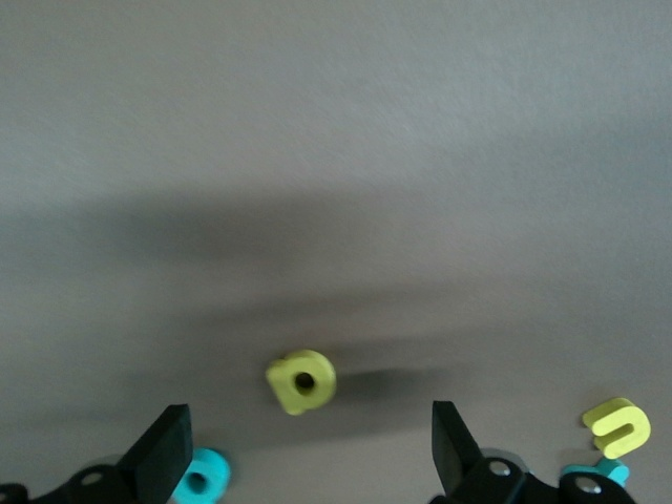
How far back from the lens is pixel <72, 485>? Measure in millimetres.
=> Around 101 millimetres.
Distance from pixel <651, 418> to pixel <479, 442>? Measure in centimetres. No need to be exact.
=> 8 centimetres
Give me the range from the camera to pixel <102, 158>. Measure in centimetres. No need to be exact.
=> Depth: 15 centimetres.
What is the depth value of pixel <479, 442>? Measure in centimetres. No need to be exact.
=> The camera is 19 centimetres from pixel <479, 442>.
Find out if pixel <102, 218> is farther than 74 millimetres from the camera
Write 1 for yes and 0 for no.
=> 1
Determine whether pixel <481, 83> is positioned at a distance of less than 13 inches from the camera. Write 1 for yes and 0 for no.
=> 1
